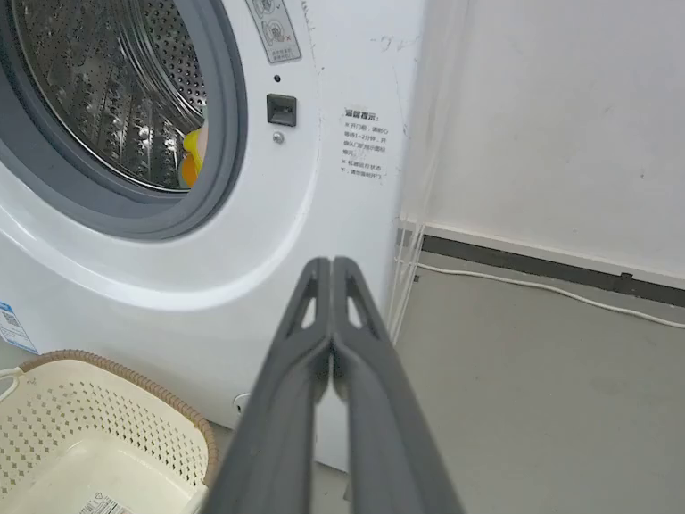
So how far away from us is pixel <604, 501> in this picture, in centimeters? 58.0 cm
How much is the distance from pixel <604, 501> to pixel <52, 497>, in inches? 28.0 in
